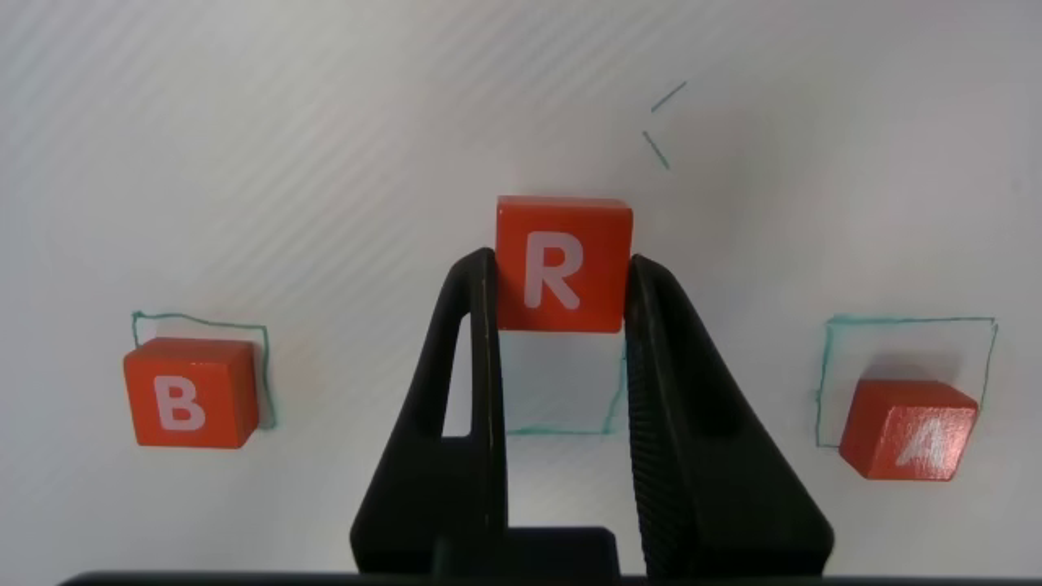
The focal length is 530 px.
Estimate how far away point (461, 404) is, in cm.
17.1
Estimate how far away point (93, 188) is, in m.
0.146
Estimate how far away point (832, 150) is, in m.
0.149
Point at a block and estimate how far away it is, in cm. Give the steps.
Pixel: (562, 235)
Edge pixels: (564, 197), (564, 331)
Size in pixels = 331 - 197 = 134 px
Actual size ≈ 3.1 cm
Depth = focal length * actual size / size in pixels = 530 * 3.1 / 134 = 12.3 cm
